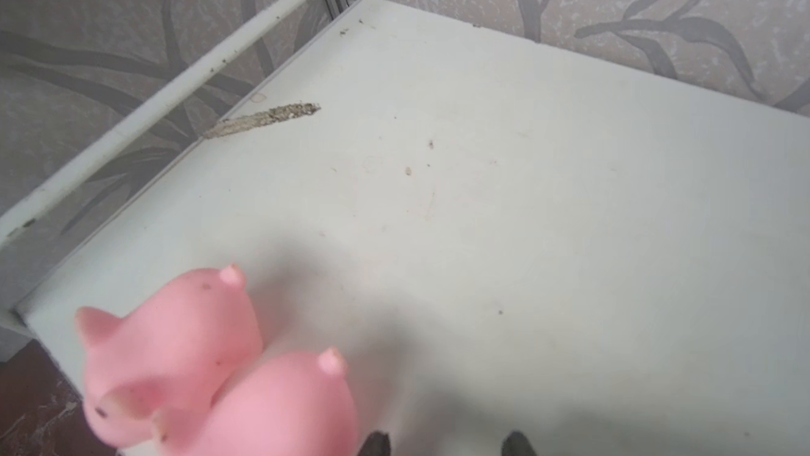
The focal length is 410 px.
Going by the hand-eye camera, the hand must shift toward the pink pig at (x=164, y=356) up.
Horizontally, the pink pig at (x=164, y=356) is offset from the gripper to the left.
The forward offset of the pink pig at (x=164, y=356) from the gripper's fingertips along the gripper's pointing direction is 1.4 cm.
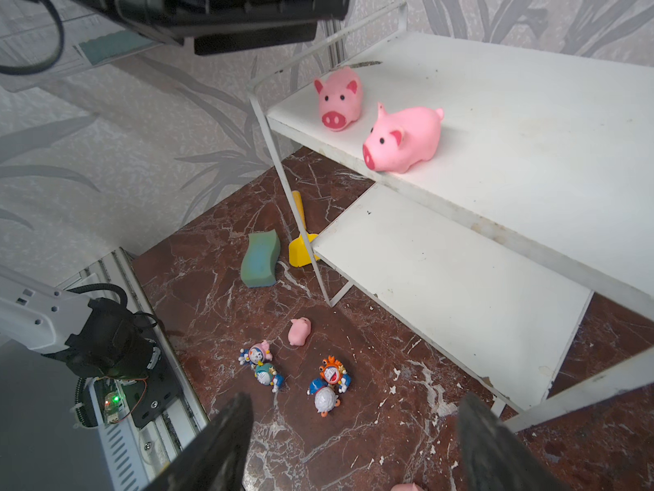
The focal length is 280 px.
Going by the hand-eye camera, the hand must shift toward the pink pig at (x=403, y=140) up.
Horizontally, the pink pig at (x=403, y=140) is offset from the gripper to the right.
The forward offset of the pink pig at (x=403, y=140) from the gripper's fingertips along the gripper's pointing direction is 9.8 cm.
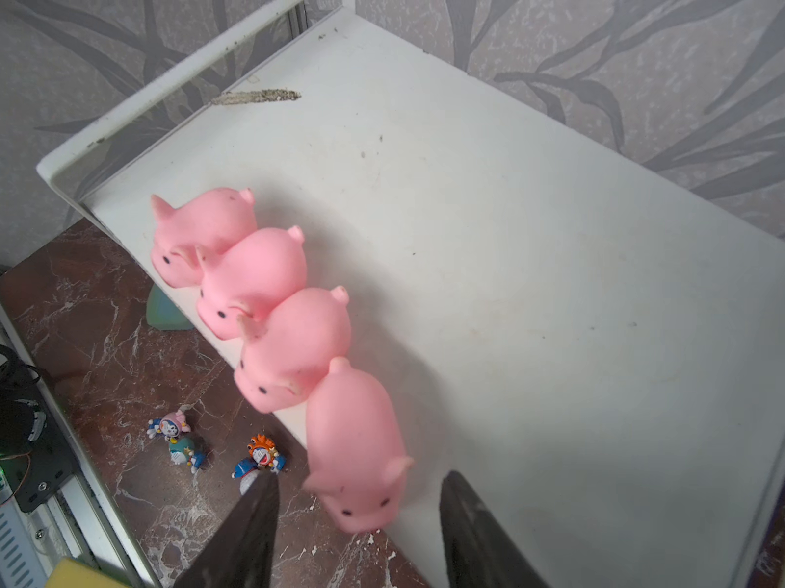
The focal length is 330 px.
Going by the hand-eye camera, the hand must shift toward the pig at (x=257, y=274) up.
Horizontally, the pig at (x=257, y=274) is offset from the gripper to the left.
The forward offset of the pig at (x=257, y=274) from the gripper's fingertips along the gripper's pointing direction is 5.1 cm.
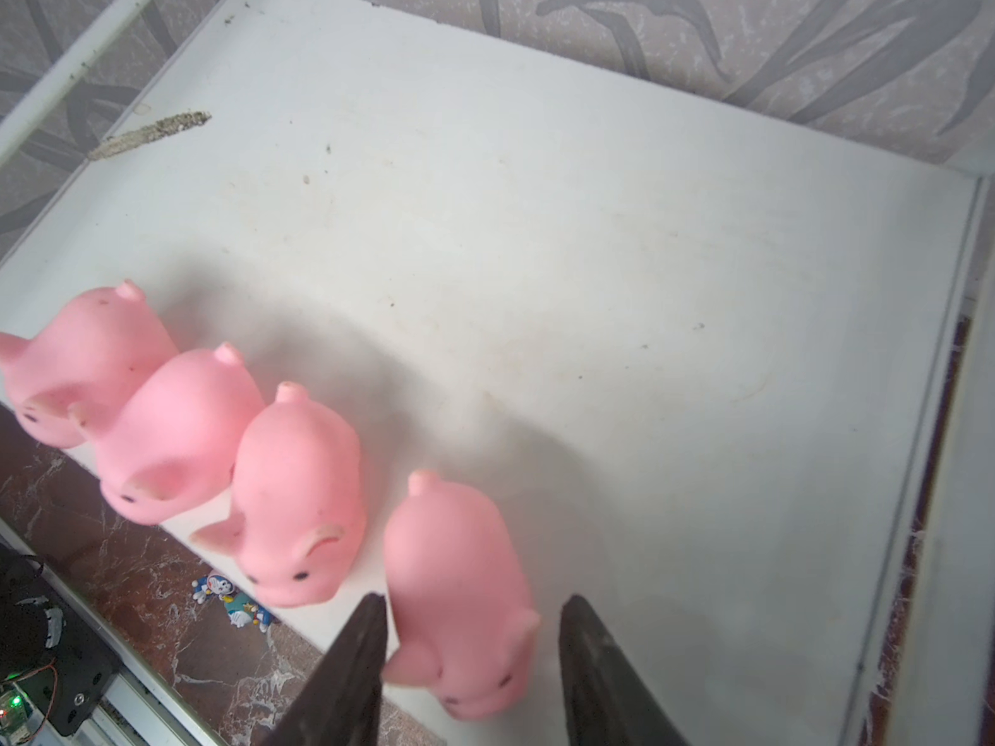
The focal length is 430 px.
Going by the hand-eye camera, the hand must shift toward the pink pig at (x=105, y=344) up.
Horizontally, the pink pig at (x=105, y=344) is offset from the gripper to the left.
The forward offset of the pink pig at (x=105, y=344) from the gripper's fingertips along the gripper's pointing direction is 4.8 cm.
